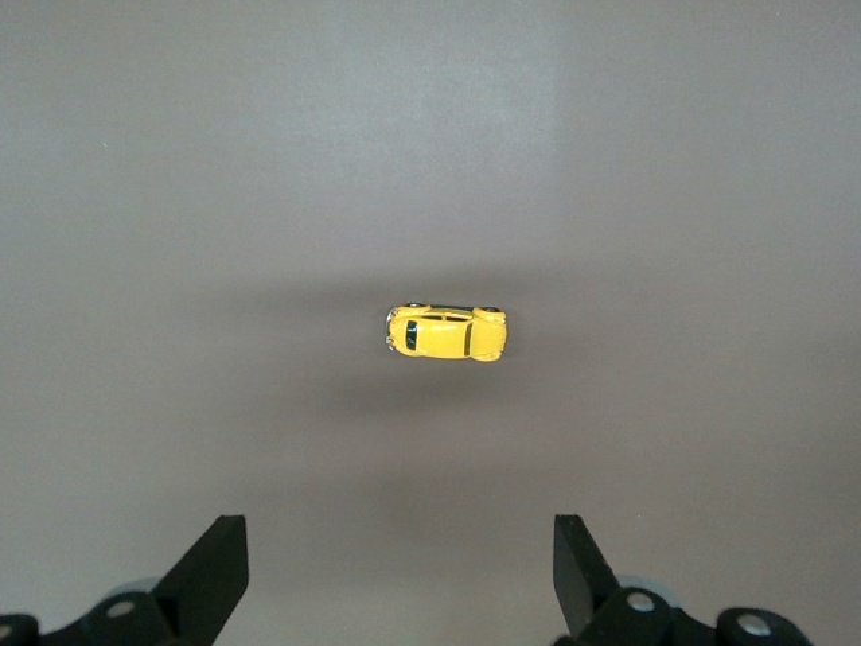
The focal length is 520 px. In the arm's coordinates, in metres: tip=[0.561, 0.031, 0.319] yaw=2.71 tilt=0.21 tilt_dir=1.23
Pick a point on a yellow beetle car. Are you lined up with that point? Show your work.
Yellow beetle car: pixel (420, 330)
Going straight down, the gripper lands at: (416, 293)
Offset right in the image ~ 0.003 m
Offset up in the image ~ -0.025 m
Image right, in the arm's axes = (cos(yaw), sin(yaw)) = (cos(2.71), sin(2.71)) = (-0.908, 0.418)
Image up, in the arm's axes = (-sin(yaw), cos(yaw)) = (-0.418, -0.908)
Move = offset right * image right + offset up * image up = 0.003 * (-0.908, 0.418) + (-0.025) * (-0.418, -0.908) = (0.008, 0.024) m
Target = tip + move = (0.561, 0.031) + (0.008, 0.024) = (0.569, 0.055) m
Distance to move = sqrt(0.008**2 + 0.024**2) = 0.025 m
Lined up (within 0.02 m)? 0.025 >= 0.02, so no
